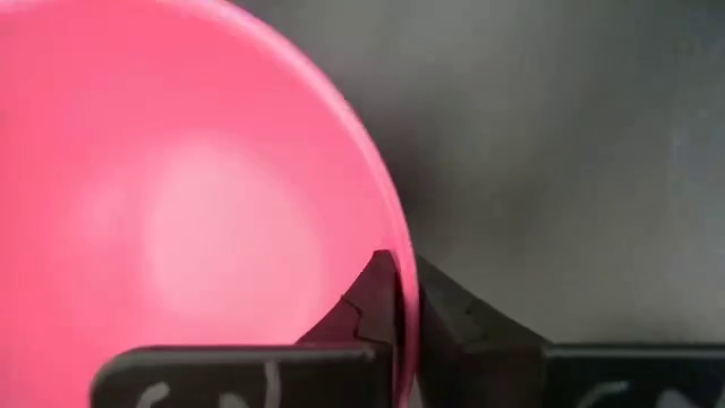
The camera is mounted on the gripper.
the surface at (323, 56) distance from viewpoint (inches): 6
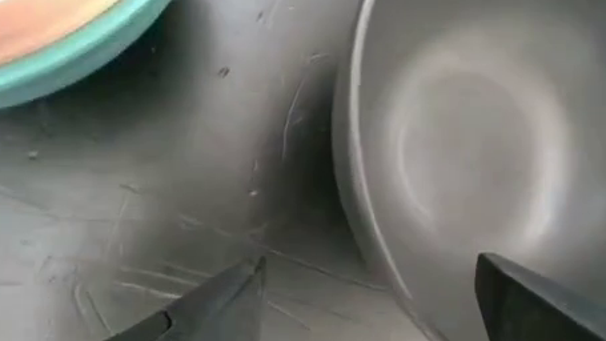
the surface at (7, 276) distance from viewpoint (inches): 5
